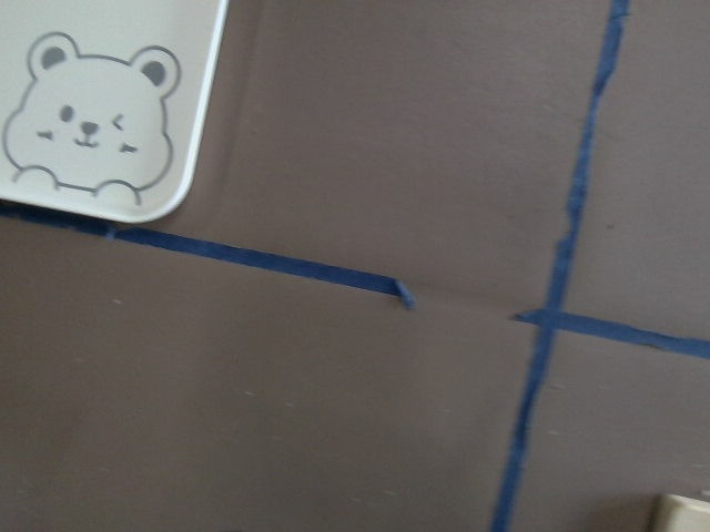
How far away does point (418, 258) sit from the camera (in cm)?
30.2

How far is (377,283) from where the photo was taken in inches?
11.95

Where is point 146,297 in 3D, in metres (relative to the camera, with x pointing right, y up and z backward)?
(-0.128, -0.020, -0.314)

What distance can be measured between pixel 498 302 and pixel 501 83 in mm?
129

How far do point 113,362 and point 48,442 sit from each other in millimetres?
65

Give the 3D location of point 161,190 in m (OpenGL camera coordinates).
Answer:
(-0.119, 0.045, -0.313)

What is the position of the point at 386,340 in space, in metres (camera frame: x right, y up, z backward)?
(0.018, -0.045, -0.302)

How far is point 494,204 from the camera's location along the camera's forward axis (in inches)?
11.79

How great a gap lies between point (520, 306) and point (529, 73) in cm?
13.7

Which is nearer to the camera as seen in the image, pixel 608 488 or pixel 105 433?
pixel 608 488

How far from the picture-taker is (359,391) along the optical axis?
0.989 ft

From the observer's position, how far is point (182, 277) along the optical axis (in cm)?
31.3

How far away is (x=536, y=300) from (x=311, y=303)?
13.1cm

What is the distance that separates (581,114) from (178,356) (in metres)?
0.279

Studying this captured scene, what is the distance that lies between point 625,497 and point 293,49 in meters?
0.327

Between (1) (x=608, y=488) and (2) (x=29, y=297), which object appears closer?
(1) (x=608, y=488)

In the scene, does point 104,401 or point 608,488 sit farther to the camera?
point 104,401

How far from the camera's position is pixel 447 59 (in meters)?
0.306

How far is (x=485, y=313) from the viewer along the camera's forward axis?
0.976 ft

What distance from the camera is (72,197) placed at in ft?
1.044

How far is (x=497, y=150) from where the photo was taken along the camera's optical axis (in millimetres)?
301
